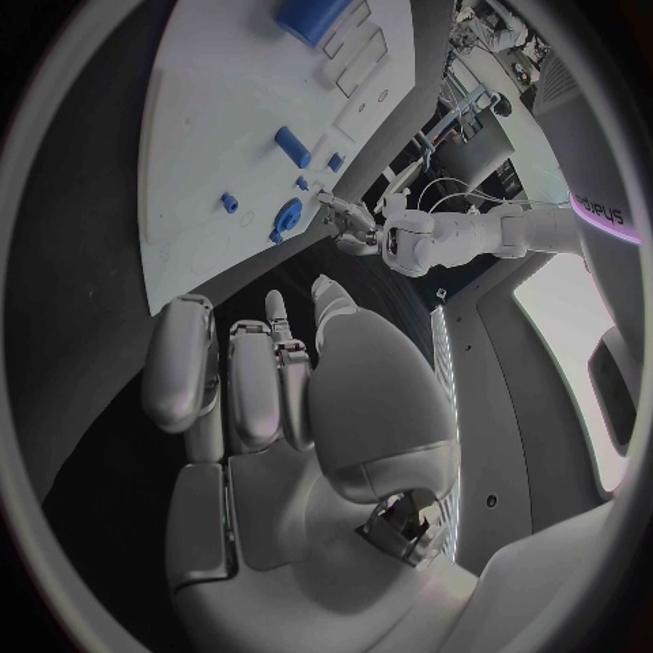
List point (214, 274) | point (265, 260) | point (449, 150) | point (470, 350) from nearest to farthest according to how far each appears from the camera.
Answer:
point (214, 274)
point (265, 260)
point (449, 150)
point (470, 350)

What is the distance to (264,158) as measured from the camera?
14.9cm

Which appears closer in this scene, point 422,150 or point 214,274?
point 214,274

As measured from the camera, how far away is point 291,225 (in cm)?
31.5

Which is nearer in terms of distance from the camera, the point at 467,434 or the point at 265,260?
the point at 265,260

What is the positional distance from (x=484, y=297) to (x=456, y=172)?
1.50m

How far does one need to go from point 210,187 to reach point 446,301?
3288 mm

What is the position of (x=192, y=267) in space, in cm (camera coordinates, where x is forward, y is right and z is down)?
(19.3, -16.4, -5.9)

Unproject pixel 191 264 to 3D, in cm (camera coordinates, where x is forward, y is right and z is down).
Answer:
(18.7, -16.1, -6.1)

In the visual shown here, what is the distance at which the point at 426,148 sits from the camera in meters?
1.00

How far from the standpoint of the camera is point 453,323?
2.07m

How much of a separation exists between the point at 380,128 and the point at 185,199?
398 millimetres

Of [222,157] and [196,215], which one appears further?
[196,215]

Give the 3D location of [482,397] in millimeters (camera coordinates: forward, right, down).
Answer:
(1123, 1323, 478)

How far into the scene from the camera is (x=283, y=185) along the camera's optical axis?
0.23 metres

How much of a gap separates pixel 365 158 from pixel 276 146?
0.34m

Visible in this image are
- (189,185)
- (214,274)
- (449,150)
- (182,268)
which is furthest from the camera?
(449,150)

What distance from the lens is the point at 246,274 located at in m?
0.38

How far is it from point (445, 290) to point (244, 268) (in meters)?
3.14

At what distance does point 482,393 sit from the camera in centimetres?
114.3

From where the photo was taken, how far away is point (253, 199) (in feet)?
0.62

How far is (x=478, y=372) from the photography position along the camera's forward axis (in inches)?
51.18

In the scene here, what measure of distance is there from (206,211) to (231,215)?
5.9 centimetres
